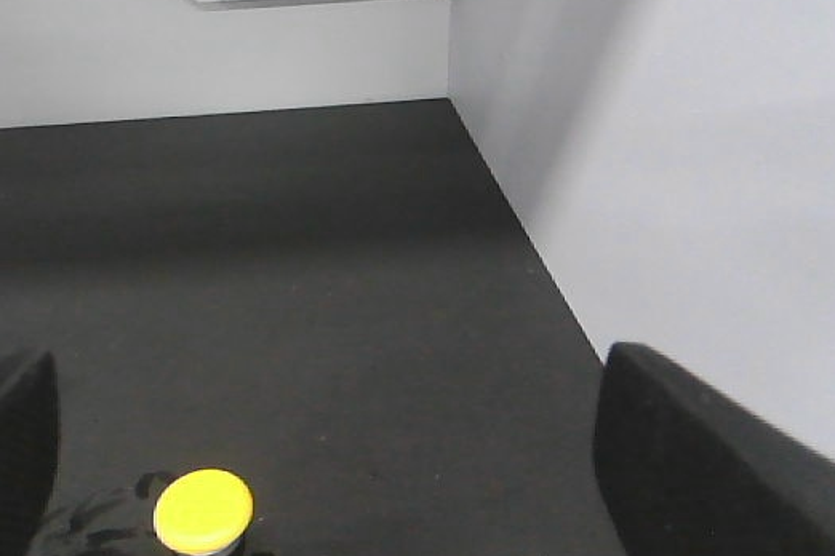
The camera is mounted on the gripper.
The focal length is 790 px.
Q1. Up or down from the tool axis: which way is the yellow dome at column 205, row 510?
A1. down

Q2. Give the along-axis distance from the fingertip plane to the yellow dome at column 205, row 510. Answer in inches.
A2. 5.8

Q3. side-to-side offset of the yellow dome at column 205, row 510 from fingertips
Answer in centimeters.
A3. 4.7 left

